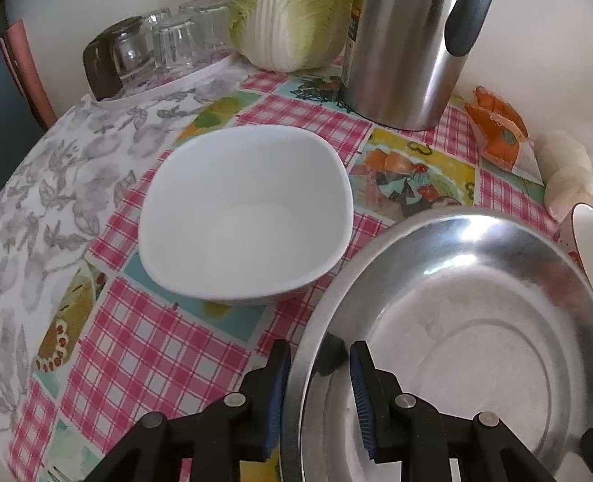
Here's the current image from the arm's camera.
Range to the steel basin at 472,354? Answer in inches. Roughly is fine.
5in
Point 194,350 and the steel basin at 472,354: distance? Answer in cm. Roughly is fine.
17cm
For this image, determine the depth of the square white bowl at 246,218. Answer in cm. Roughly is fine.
20cm
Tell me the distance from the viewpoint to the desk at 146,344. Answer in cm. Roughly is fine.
16cm
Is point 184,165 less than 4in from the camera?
no
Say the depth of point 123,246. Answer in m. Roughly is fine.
0.20m
